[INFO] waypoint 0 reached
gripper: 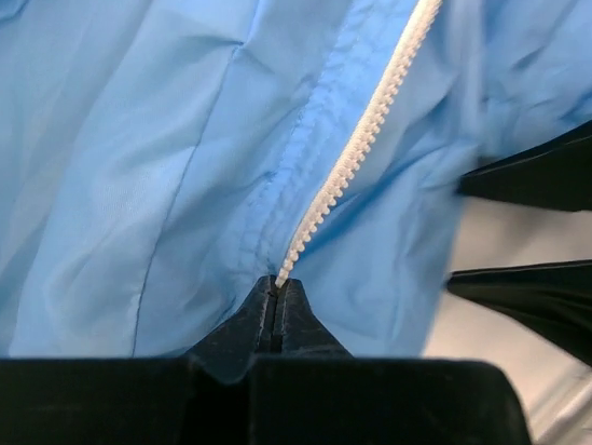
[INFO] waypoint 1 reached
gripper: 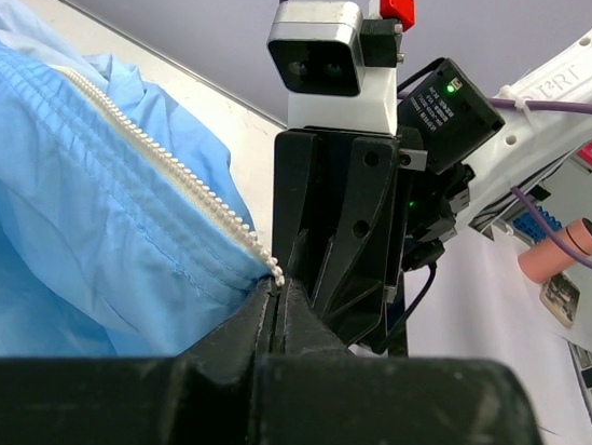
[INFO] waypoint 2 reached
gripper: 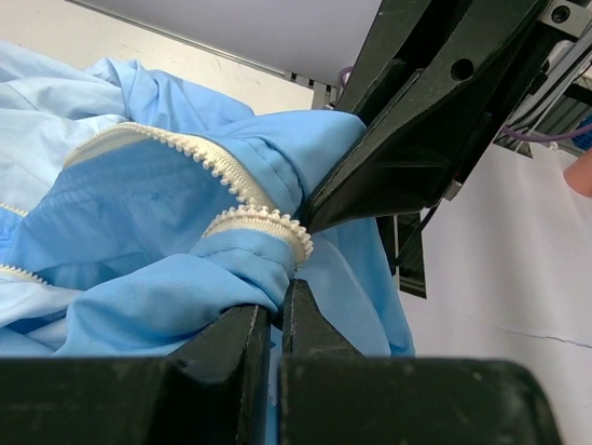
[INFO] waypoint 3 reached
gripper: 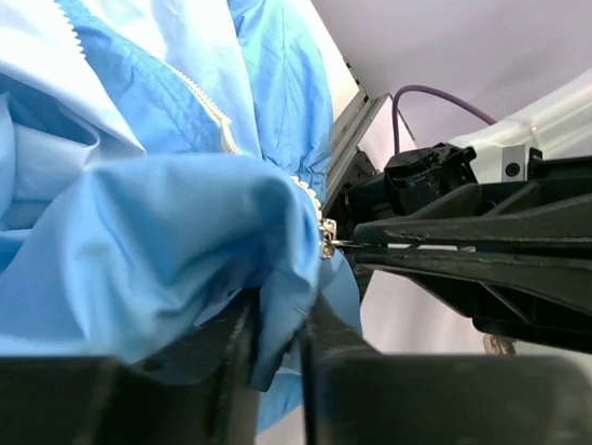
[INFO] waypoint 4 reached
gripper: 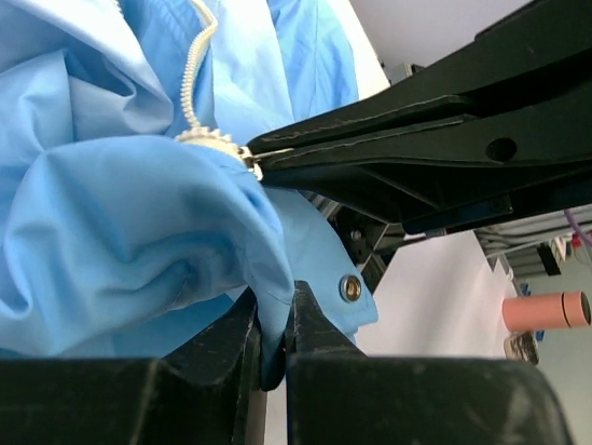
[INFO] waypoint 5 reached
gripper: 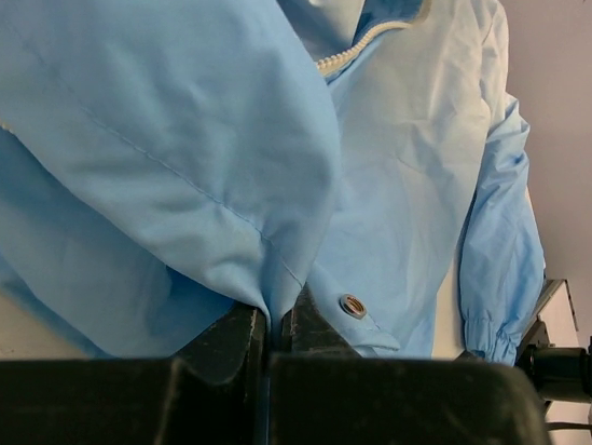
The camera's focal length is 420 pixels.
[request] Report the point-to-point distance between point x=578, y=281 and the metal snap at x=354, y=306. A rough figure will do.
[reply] 66 centimetres.
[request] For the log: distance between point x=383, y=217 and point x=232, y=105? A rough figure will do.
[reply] 19 centimetres.
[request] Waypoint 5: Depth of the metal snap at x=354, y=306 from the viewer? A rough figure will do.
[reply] 23 centimetres.
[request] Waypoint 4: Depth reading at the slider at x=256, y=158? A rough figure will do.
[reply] 15 centimetres.
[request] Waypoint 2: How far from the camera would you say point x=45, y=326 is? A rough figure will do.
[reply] 23 centimetres.
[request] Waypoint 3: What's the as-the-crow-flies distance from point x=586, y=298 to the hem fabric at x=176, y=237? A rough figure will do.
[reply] 12 centimetres.
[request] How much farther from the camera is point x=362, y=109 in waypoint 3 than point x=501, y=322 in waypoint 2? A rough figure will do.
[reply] 15 centimetres.
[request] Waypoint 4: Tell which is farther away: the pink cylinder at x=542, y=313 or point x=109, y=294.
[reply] The pink cylinder at x=542, y=313.
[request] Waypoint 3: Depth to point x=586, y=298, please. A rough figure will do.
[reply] 12 centimetres.
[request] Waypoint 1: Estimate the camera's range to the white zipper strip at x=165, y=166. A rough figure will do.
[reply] 16 centimetres.
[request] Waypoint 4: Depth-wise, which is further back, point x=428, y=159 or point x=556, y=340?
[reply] Point x=556, y=340.
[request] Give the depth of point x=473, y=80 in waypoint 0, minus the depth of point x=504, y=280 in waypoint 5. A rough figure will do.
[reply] -22 centimetres.
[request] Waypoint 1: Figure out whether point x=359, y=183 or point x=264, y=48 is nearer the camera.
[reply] Point x=359, y=183.
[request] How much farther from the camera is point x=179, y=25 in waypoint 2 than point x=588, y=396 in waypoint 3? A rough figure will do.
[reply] 63 centimetres.
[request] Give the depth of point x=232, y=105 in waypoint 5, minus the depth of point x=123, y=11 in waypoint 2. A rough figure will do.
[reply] -54 centimetres.
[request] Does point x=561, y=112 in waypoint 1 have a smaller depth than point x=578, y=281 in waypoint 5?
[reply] Yes.
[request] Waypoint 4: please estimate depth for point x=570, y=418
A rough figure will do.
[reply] 207 centimetres.
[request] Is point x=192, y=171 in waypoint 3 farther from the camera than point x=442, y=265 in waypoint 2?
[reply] No.
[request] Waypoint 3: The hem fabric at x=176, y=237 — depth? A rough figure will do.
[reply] 11 centimetres.
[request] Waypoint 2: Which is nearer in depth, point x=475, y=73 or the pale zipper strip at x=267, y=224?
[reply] The pale zipper strip at x=267, y=224.
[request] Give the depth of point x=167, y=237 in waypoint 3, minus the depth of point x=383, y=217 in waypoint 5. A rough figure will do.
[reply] -19 centimetres.
